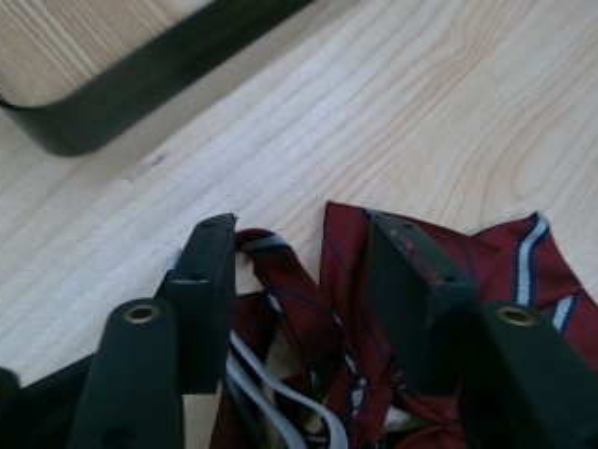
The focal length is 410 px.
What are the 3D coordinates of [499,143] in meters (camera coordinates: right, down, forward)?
(0.079, -0.032, 0.168)

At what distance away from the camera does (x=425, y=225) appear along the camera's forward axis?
0.476ft

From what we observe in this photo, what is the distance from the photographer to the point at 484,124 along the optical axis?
0.561 ft

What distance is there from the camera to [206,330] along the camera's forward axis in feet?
0.238

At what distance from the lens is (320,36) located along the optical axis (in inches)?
7.00

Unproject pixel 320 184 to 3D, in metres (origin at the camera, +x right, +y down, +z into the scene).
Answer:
(0.008, -0.015, 0.153)

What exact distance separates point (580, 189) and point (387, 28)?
0.335 feet

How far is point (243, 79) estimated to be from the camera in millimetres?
166

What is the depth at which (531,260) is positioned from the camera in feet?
0.453

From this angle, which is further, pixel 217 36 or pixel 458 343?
pixel 217 36

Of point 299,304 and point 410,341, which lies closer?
point 410,341

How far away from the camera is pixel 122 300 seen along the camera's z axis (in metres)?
0.130

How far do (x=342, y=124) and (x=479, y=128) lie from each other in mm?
56

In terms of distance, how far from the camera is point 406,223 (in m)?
0.097

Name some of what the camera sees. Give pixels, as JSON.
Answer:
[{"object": "bow tie", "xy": [324, 281]}]

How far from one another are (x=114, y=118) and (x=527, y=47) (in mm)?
179

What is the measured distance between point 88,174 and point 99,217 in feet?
0.060

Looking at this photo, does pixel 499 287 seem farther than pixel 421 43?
No
